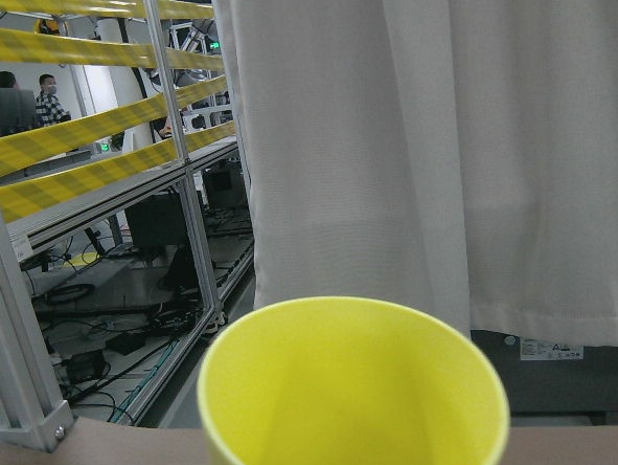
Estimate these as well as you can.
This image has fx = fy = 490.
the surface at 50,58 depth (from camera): 1.36 metres.
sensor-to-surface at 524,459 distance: 0.27 metres.
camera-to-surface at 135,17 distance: 1.88 metres.
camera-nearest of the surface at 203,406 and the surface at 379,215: The surface at 203,406.
